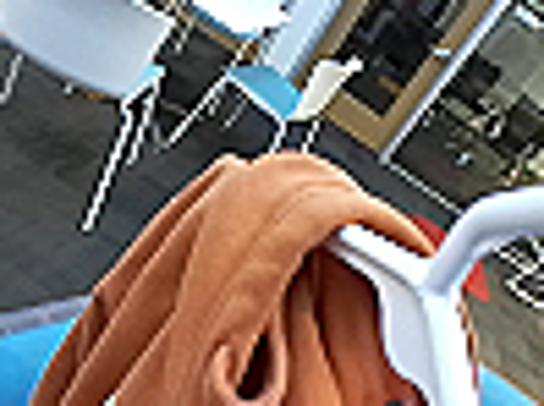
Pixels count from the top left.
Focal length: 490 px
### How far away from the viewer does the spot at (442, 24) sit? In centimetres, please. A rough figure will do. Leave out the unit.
311

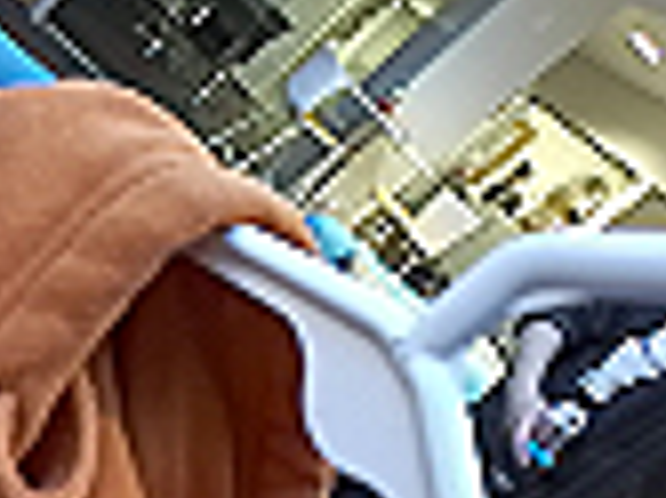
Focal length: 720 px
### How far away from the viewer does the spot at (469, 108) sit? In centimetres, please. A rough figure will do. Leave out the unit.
389

